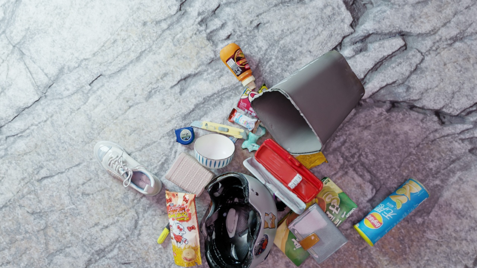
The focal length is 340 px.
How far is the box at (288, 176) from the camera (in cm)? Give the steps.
Endpoints: (256, 150), (311, 200)
Real size: about 19.5 cm
Apparent size = sqrt((311 - 256)^2 + (200 - 150)^2) = 74 px
Distance = focal length * real size / apparent size = 340 * 19.5 / 74 = 89.6 cm
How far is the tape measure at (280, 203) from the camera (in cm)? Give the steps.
Endpoints: (273, 194), (286, 206)
Real size: about 5.1 cm
Apparent size = sqrt((286 - 273)^2 + (206 - 194)^2) = 18 px
Distance = focal length * real size / apparent size = 340 * 5.1 / 18 = 96.3 cm
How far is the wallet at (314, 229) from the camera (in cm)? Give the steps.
Endpoints: (300, 214), (332, 254)
Real size: about 13.6 cm
Apparent size = sqrt((332 - 300)^2 + (254 - 214)^2) = 51 px
Distance = focal length * real size / apparent size = 340 * 13.6 / 51 = 90.7 cm
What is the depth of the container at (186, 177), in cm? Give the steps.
Endpoints: (173, 163), (205, 186)
Real size: about 11.4 cm
Apparent size = sqrt((205 - 173)^2 + (186 - 163)^2) = 39 px
Distance = focal length * real size / apparent size = 340 * 11.4 / 39 = 99.4 cm
